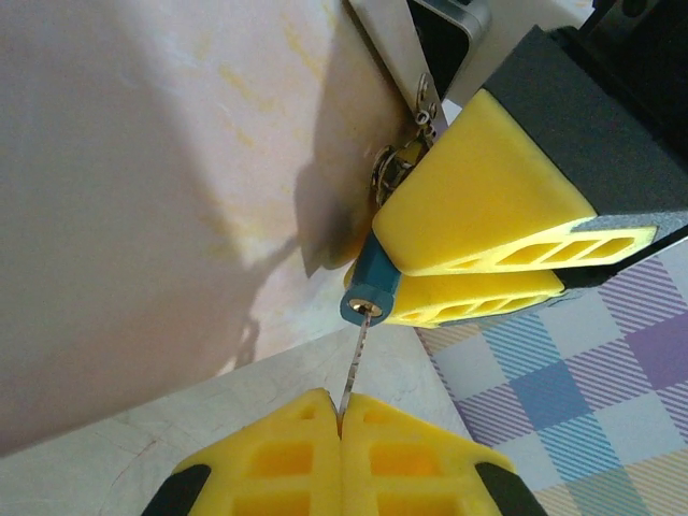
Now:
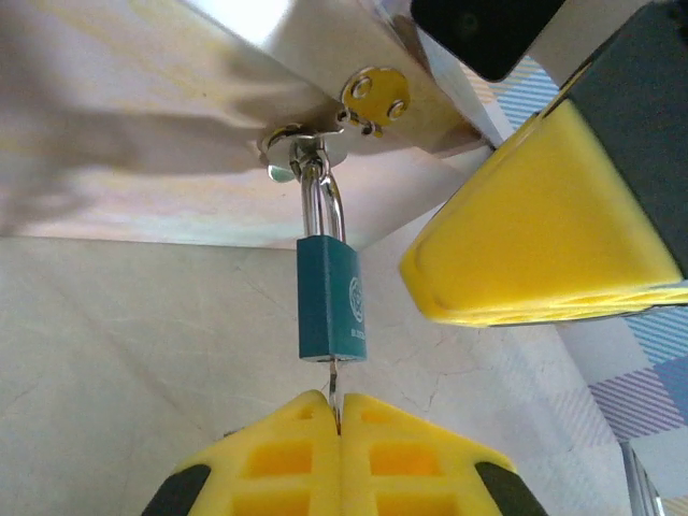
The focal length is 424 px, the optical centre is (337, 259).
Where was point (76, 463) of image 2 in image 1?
out of view
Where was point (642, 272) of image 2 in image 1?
moved
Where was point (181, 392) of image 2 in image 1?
out of view
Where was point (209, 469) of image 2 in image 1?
on the gripper
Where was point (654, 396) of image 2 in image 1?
[510, 407]
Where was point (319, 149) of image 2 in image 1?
moved
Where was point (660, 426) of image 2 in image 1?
[515, 432]
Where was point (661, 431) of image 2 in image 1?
[516, 437]
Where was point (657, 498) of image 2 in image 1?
hidden
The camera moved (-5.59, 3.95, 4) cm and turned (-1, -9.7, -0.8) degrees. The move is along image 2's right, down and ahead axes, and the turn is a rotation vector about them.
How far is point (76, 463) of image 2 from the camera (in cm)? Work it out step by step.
Match in image 1: out of view, so can't triangulate
Depth by eye ≈ 8.3 cm
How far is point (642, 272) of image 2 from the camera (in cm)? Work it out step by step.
Match in image 1: it moved, so can't triangulate
Depth by eye ≈ 6.3 cm
